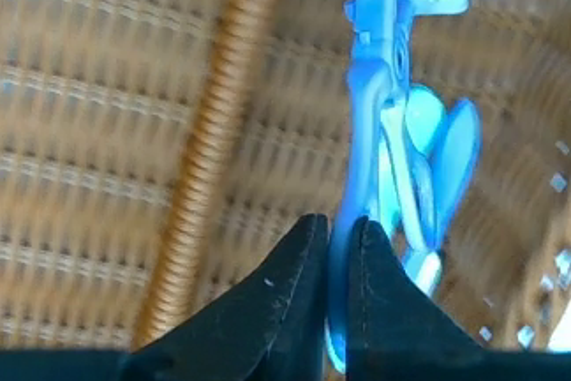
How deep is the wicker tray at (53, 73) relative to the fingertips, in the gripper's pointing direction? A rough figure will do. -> about 0.06 m
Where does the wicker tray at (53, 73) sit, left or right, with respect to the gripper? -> left
